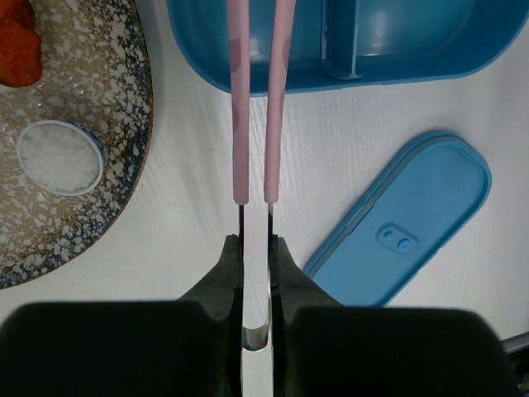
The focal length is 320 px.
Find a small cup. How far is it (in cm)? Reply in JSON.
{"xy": [59, 155], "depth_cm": 16.2}
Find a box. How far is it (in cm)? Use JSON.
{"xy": [397, 50], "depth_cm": 20.4}
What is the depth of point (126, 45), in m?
0.162
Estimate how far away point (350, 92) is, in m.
0.215
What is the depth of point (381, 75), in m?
0.181
